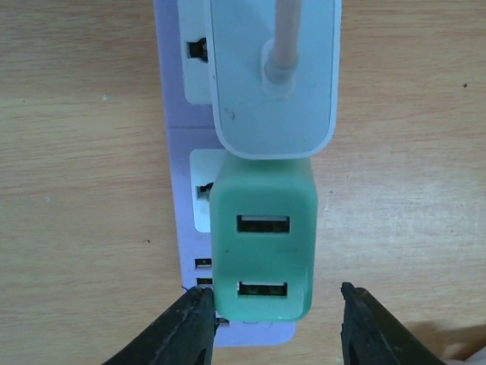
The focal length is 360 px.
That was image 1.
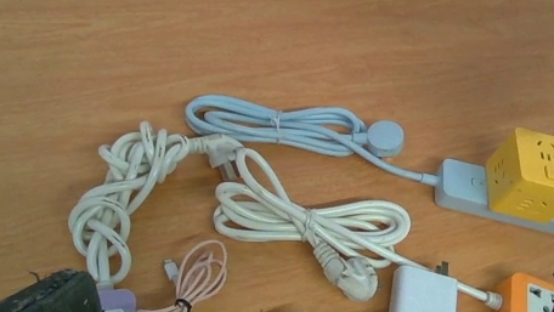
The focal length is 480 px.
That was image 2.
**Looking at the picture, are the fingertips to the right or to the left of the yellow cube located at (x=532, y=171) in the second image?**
left

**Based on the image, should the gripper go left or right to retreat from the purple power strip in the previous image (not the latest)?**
right

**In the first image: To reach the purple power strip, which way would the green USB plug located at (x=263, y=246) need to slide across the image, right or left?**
left

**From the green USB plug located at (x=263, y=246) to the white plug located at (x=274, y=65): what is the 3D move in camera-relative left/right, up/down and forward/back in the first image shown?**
3 mm to the right, 40 mm up and 15 mm back

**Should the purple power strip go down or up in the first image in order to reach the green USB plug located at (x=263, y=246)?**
down

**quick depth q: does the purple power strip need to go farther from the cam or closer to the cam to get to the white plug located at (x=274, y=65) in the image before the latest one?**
closer

